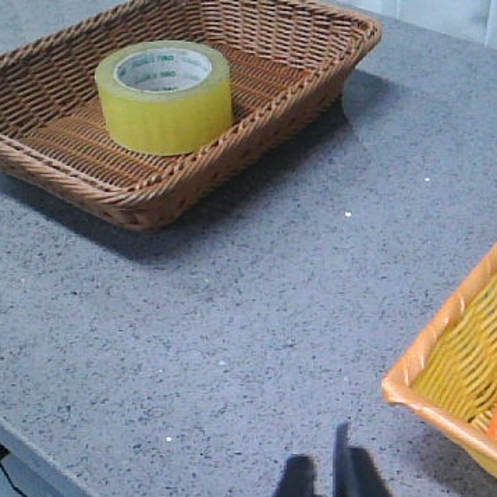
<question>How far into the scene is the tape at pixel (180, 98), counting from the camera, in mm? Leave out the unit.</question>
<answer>545</answer>
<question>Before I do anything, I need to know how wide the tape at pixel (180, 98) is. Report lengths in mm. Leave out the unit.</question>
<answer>105</answer>
